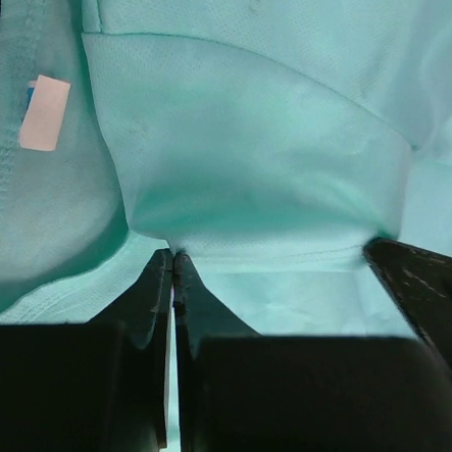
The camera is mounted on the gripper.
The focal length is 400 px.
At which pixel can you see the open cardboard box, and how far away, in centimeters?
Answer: The camera can't see the open cardboard box from here.
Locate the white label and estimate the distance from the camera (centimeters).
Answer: (44,113), 14.3 centimetres
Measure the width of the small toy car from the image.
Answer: I don't see the small toy car anywhere in the frame.
